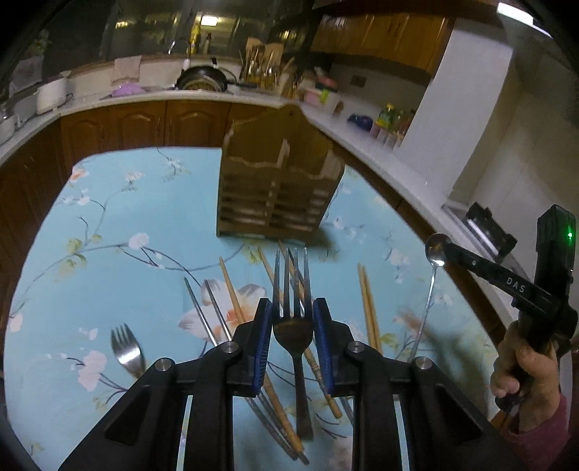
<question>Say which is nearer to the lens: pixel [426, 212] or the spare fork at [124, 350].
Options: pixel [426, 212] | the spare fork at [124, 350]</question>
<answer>the spare fork at [124, 350]</answer>
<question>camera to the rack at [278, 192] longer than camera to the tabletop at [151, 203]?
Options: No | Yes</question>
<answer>No</answer>
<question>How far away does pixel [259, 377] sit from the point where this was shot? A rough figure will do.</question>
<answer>3 inches</answer>
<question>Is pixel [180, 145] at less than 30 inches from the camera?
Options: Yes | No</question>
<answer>No</answer>
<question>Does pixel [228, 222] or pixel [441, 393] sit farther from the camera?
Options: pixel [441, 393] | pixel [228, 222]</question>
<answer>pixel [228, 222]</answer>
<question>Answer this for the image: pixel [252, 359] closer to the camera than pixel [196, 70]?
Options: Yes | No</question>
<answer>Yes</answer>
